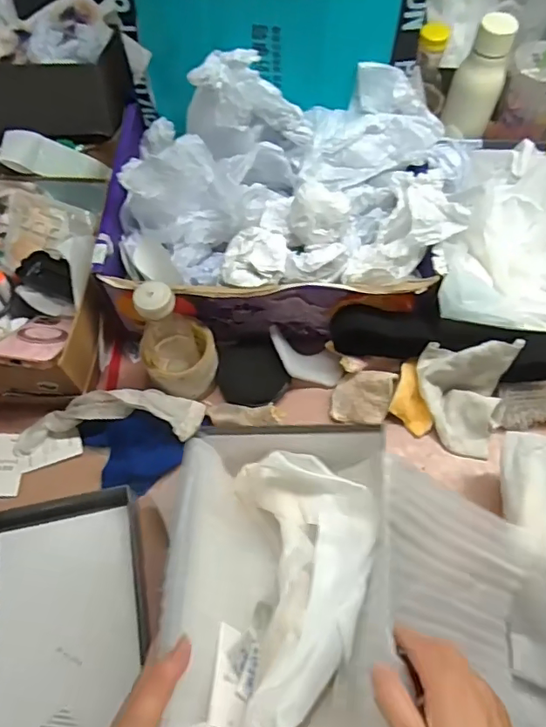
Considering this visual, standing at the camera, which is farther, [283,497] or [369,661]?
[283,497]

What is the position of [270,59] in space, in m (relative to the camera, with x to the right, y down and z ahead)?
(-0.003, -0.367, 0.649)

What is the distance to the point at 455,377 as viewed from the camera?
654mm

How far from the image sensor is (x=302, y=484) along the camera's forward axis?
0.47 m

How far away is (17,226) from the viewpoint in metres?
0.77

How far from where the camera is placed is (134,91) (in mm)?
727

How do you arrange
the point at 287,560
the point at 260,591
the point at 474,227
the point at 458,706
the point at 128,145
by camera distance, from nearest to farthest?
the point at 458,706 → the point at 287,560 → the point at 260,591 → the point at 474,227 → the point at 128,145

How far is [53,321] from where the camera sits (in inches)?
27.17

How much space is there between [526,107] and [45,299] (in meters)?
0.69

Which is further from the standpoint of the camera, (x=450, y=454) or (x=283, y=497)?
(x=450, y=454)

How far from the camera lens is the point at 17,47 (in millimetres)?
700

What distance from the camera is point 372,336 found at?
660mm

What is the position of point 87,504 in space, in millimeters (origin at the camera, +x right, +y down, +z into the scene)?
(-219, 167, 636)

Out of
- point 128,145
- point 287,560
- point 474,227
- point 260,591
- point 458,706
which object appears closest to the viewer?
point 458,706

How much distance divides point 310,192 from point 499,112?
0.37 metres

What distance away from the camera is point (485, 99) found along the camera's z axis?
2.397 feet

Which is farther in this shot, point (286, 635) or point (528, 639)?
point (528, 639)

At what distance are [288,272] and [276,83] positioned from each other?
258 mm

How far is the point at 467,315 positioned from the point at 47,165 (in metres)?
0.58

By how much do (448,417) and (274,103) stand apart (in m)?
0.44

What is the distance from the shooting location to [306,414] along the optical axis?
67.2 centimetres

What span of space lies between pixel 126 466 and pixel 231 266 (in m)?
0.27

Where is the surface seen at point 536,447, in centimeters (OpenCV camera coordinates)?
(27.4, 8.7, 55.8)
